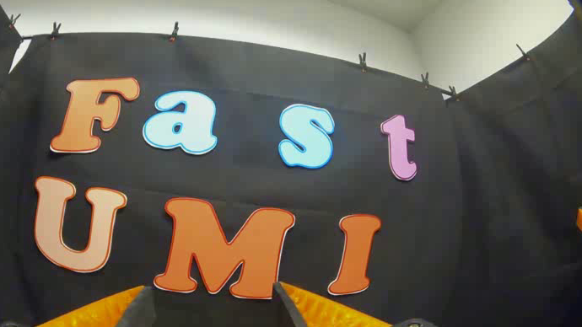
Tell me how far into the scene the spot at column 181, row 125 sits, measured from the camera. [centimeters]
65 centimeters.

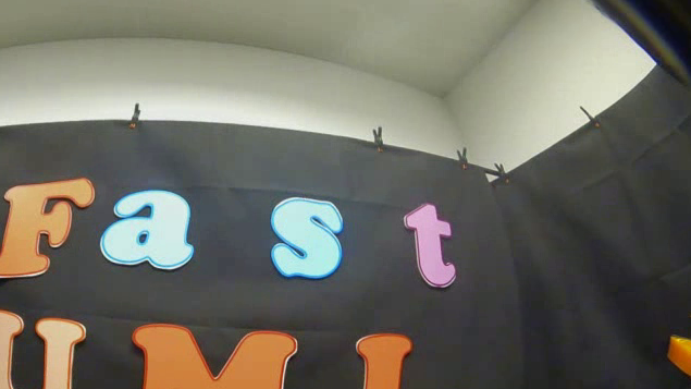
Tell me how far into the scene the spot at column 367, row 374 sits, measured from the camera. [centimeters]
66 centimeters.

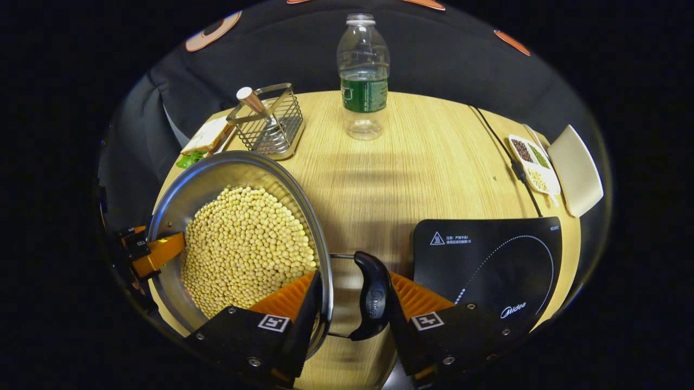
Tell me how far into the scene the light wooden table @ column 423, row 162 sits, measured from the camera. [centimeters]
22 centimeters.

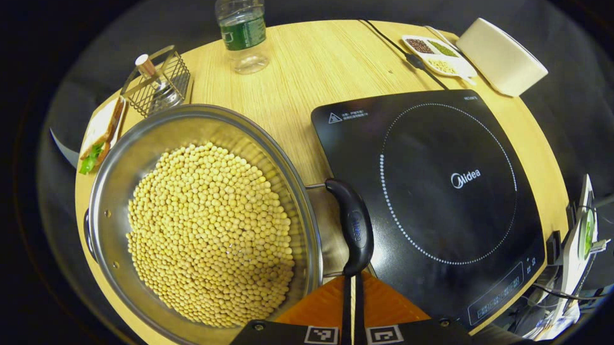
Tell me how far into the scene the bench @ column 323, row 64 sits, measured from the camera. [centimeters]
27 centimeters.

